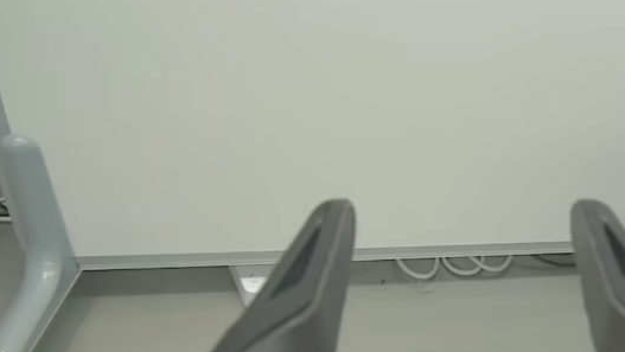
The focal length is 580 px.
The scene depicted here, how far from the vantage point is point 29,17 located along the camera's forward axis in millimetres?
649

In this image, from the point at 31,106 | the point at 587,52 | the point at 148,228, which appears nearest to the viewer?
the point at 587,52

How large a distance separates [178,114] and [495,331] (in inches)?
18.34

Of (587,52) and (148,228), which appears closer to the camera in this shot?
(587,52)

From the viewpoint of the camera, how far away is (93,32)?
25.62 inches

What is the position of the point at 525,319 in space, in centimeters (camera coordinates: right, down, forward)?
(28.4, 19.8, 74.4)

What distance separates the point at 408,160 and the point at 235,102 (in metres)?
0.205

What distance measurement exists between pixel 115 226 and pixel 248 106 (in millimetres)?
232

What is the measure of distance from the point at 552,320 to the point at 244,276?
419 mm

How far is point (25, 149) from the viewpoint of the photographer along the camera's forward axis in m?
0.721

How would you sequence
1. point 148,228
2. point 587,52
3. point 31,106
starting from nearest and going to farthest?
point 587,52, point 31,106, point 148,228

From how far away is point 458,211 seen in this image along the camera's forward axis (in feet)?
2.412

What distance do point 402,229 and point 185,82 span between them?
12.18 inches

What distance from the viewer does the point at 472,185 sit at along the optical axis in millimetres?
714

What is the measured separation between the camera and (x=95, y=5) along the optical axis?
636 mm

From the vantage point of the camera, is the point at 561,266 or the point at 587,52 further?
the point at 561,266

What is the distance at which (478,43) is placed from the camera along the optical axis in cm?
61.7

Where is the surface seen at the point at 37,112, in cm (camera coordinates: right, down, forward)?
(-27.9, -6.7, 70.3)

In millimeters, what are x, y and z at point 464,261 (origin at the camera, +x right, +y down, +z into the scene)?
(226, 131, 854)

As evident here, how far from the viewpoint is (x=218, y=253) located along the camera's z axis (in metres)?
0.788

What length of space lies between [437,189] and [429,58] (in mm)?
174

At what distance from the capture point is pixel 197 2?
62.5 centimetres

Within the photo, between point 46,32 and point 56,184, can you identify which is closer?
point 46,32
